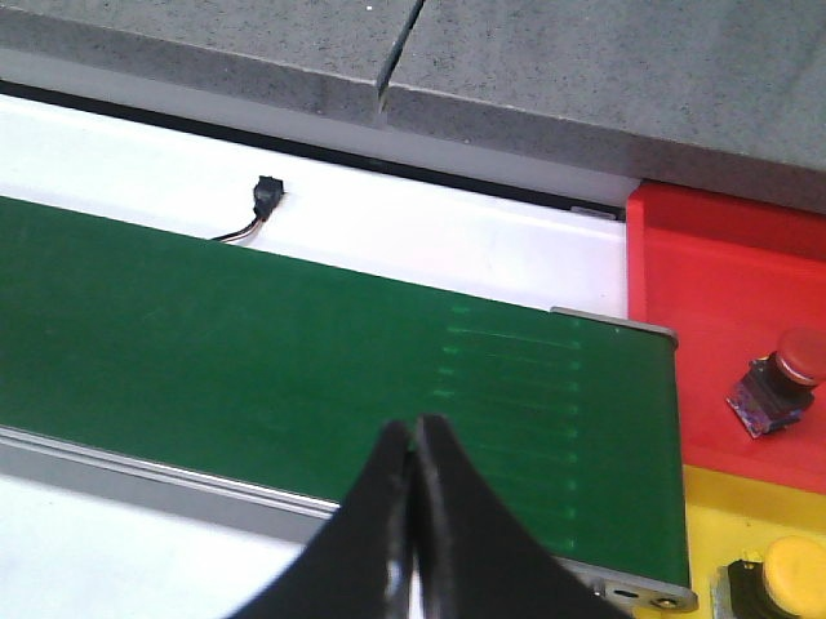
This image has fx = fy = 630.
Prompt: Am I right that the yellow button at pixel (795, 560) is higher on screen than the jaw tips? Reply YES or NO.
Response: NO

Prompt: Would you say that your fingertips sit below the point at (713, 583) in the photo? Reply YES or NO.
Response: NO

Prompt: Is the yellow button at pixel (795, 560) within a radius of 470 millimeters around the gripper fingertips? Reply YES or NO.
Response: YES

